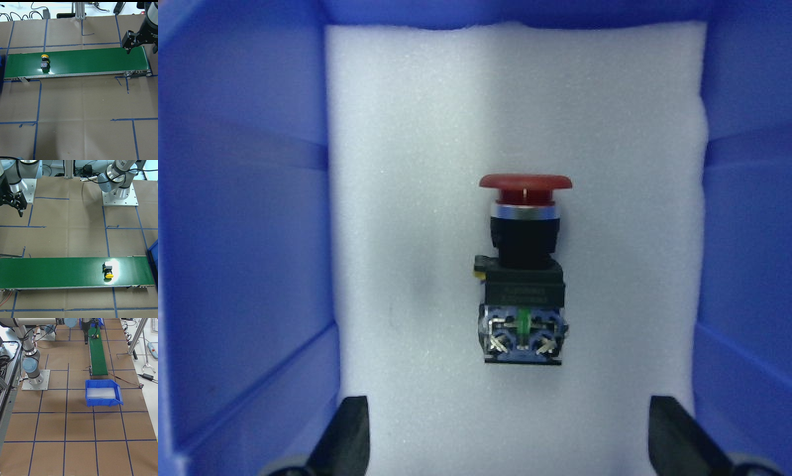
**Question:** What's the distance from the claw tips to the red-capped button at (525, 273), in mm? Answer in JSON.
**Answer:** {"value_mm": 51}

